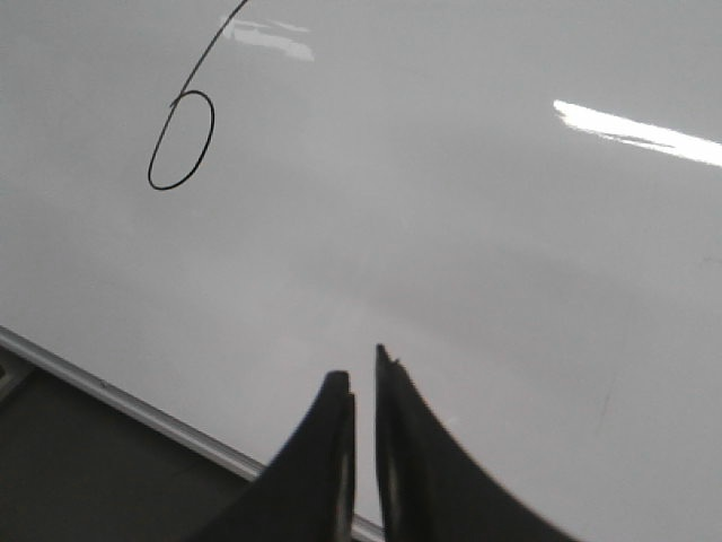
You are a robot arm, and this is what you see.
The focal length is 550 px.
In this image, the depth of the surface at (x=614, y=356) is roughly 309 mm.
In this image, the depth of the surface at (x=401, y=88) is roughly 335 mm.
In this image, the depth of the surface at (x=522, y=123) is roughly 311 mm.
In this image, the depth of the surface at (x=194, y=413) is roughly 439 mm.
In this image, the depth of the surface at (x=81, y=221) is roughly 451 mm.
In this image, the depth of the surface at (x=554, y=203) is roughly 310 mm.
